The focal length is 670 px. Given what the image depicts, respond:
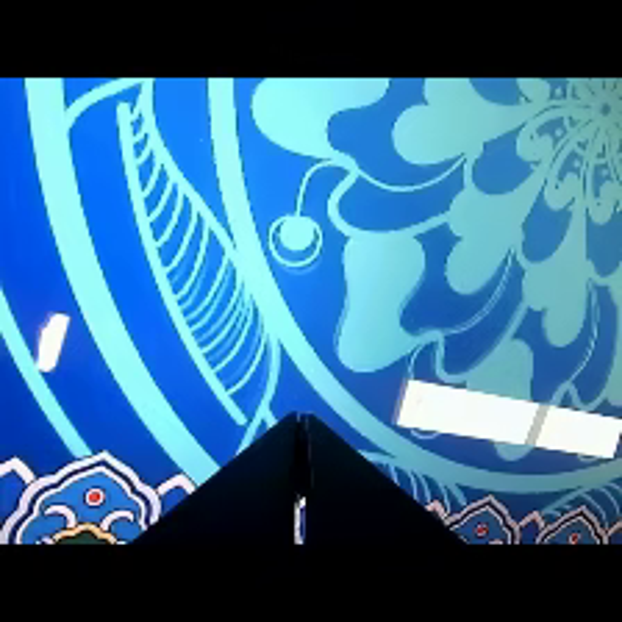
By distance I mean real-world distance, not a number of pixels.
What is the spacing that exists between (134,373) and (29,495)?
100 mm

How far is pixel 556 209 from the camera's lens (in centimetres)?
51.2

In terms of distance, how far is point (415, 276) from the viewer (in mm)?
481

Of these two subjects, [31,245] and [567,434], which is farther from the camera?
[567,434]

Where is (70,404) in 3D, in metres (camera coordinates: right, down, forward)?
(-0.137, 0.051, 0.416)

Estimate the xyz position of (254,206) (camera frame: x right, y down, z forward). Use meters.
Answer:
(-0.023, -0.074, 0.432)

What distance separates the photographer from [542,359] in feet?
1.748

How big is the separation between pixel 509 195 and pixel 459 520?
25.7 cm

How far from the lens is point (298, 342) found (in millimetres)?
460

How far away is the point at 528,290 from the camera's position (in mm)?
517

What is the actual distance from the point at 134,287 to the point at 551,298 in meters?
0.321

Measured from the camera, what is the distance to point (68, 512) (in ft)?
1.401

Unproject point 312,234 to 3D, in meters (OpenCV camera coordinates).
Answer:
(0.015, -0.059, 0.449)

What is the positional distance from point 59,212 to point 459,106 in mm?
279

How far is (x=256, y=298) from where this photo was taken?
17.48 inches

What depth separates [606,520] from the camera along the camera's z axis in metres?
0.589

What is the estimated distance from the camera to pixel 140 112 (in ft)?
1.306

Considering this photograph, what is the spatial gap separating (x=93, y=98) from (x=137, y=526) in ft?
0.895

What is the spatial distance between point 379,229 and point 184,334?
15.3cm
